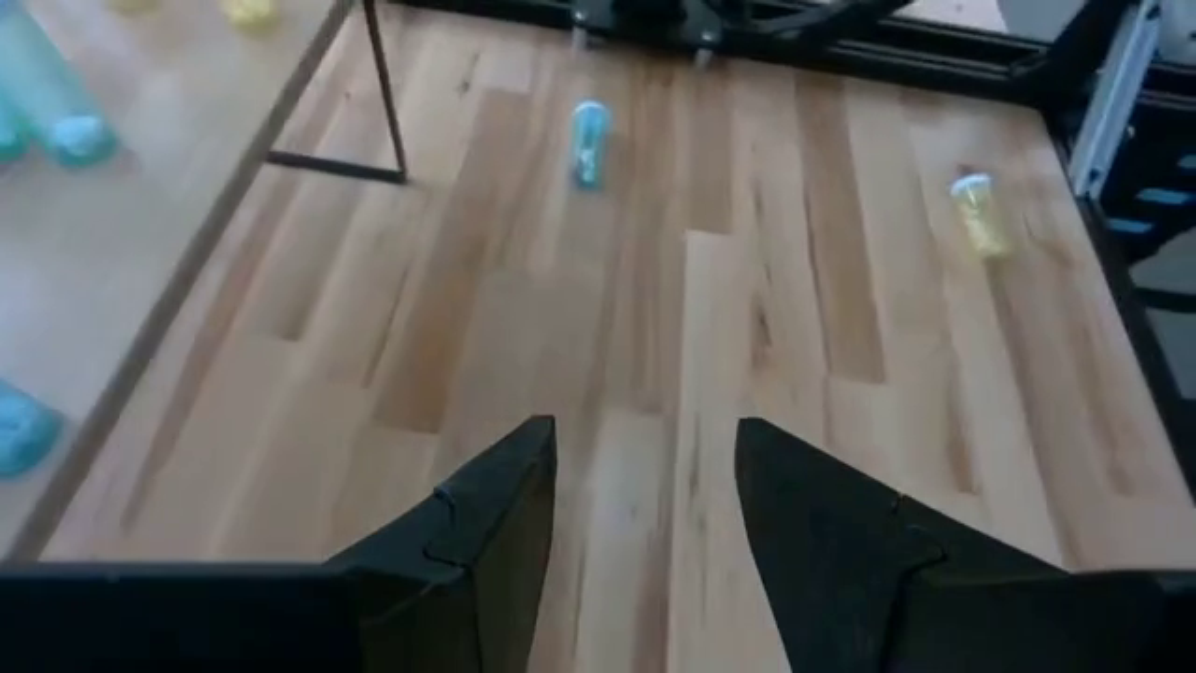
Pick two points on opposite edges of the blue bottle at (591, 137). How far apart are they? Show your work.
True size ~ 6.7 cm
Edge pixels: (591, 101), (591, 189)
Size in pixels = 189 - 101 = 88 px
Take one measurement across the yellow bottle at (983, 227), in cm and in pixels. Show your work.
True size ~ 6.3 cm
Edge pixels: (967, 175), (992, 256)
Size in pixels = sqrt((992 - 967)**2 + (256 - 175)**2) = 85 px
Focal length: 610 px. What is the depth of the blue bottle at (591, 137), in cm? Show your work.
Distance from the camera = focal length * true size / size in pixels = 610 * 6.7 / 88 = 46.4 cm
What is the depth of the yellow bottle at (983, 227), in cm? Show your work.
Distance from the camera = focal length * true size / size in pixels = 610 * 6.3 / 85 = 45.2 cm
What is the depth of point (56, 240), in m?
0.200
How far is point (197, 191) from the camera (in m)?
0.216
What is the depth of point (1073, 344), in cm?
40.8
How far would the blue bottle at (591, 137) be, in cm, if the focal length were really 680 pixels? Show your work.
Distance from the camera = focal length * true size / size in pixels = 680 * 6.7 / 88 = 51.8 cm
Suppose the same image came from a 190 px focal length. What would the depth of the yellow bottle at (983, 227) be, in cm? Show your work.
Distance from the camera = focal length * true size / size in pixels = 190 * 6.3 / 85 = 14.1 cm
